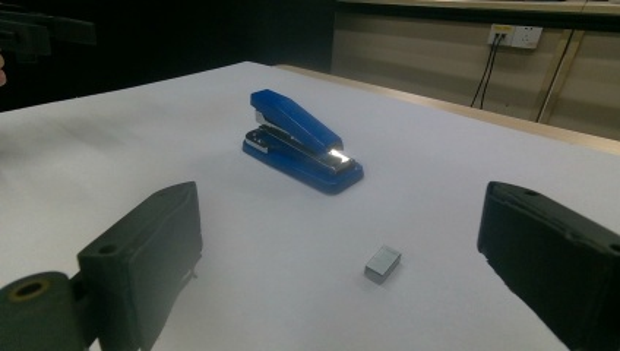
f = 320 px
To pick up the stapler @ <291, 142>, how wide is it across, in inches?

It measures about 2.2 in.

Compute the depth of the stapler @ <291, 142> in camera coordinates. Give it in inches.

Roughly 12.1 in.

